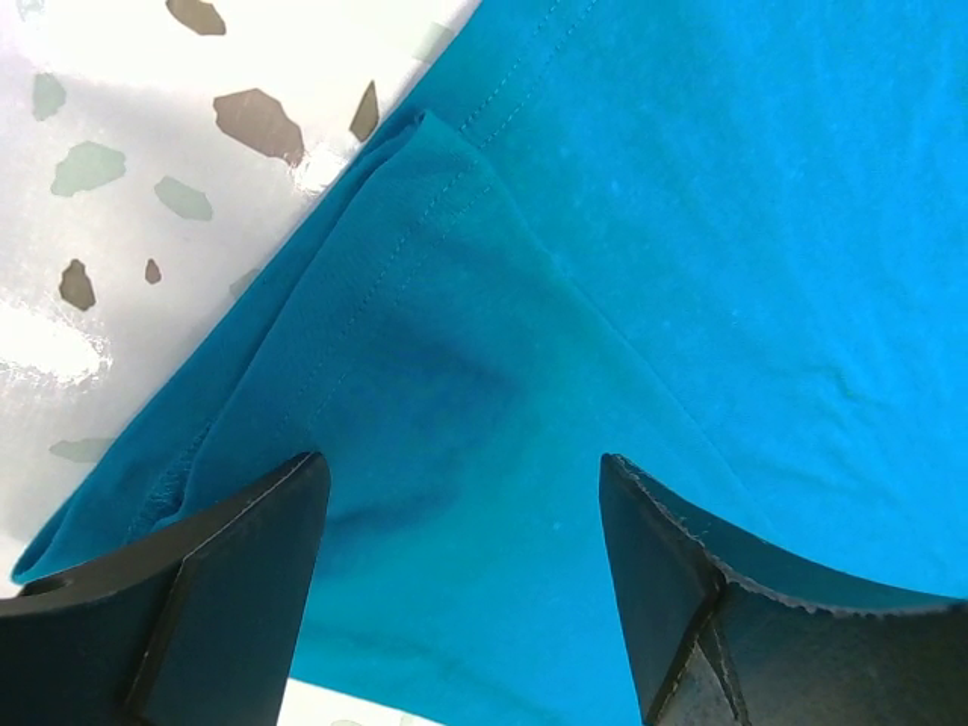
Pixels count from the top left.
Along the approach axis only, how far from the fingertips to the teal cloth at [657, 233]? about 6.4 centimeters
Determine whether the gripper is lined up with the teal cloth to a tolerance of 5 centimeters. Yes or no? no
